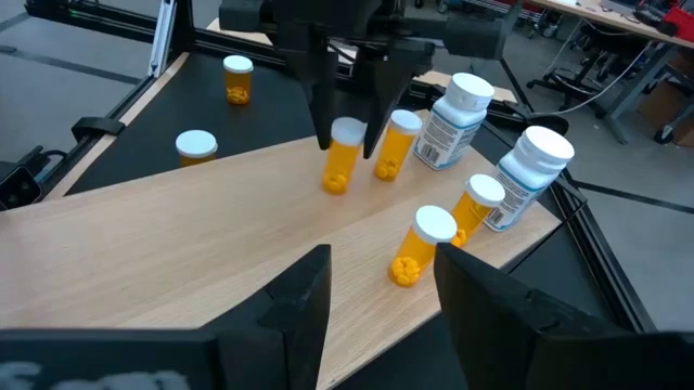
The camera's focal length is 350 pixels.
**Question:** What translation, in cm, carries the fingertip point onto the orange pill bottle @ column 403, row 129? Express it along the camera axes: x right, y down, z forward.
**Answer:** (3.3, -7.1, 16.8)

